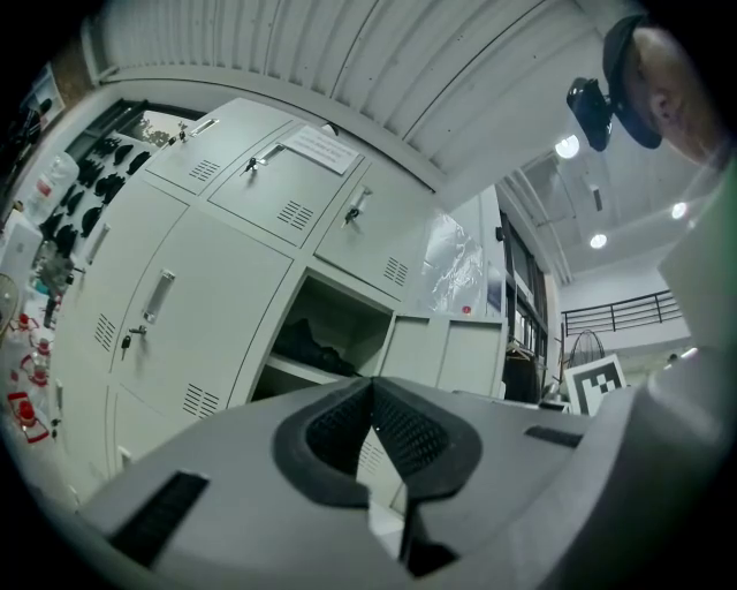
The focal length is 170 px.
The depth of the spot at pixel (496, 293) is 154.4 centimeters.
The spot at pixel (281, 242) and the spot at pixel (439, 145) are 160.9 centimeters apart.
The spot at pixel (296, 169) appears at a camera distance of 39.5 centimeters.
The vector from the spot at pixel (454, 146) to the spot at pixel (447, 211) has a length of 57.8 centimeters.
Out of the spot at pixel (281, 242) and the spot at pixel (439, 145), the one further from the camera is the spot at pixel (439, 145).
